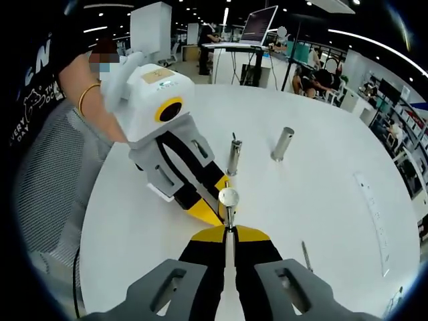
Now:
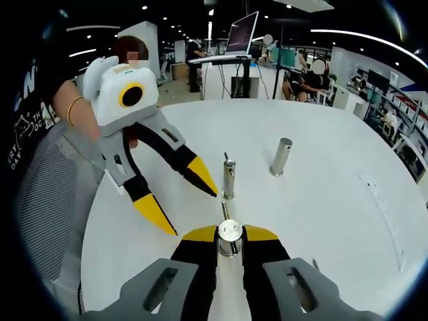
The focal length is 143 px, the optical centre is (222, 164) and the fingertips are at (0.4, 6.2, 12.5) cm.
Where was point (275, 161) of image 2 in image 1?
[277, 147]
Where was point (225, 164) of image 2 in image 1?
[233, 142]
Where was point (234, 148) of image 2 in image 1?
[240, 131]
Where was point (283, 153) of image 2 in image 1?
[285, 140]
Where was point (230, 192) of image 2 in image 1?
[233, 169]
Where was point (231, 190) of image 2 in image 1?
[234, 167]
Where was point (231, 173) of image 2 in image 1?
[237, 151]
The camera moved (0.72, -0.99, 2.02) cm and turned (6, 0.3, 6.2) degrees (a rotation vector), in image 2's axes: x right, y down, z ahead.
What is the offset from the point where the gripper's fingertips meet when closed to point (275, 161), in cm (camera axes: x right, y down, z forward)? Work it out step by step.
In image 1: (277, 147)
Lens distortion: small
With the camera's turn undone = (277, 147) rotated by (-6, -0.3, -6.2) degrees = (274, 156)
Shift in y = 156 - 161 = -5 px, too small to triangulate
Depth by eye ≈ 22.0 cm
Right of the camera ≈ 8.6 cm
Down from the camera ≈ -0.4 cm
Offset = (right, down, depth) - fingertips = (8.6, -0.4, 22.0) - (0.4, 6.2, 12.5) = (8.2, -6.6, 9.5) cm
Would closing now pinch that exact spot? no
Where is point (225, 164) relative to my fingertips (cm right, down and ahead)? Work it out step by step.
In image 1: (233, 142)
Lens distortion: small
With the camera's turn undone = (233, 142) rotated by (-6, -0.3, -6.2) degrees = (231, 156)
Shift in y = 156 - 164 = -8 px, too small to triangulate
Depth by eye ≈ 16.0 cm
Right of the camera = (x - centre x) × depth / focal length = (225 - 222) × 16.0 / 143 = 0.3 cm
Down from the camera = (y - centre y) × depth / focal length = (164 - 164) × 16.0 / 143 = 0.0 cm
Offset = (right, down, depth) - fingertips = (0.3, 0.0, 16.0) - (0.4, 6.2, 12.5) = (-0.1, -6.2, 3.5) cm
Would closing now pinch that exact spot? no
